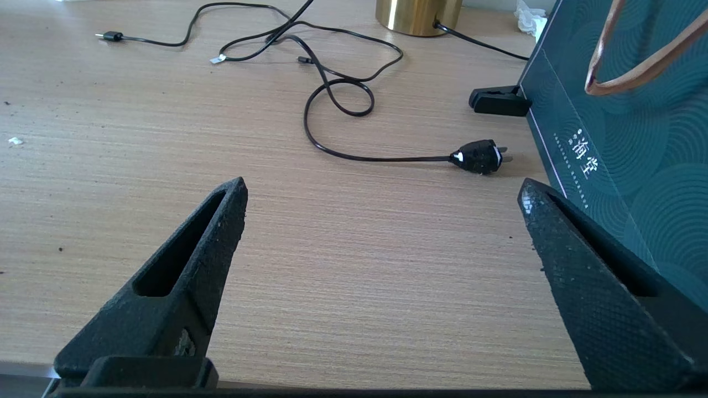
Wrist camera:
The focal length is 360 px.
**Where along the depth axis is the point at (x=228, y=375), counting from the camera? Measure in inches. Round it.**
8

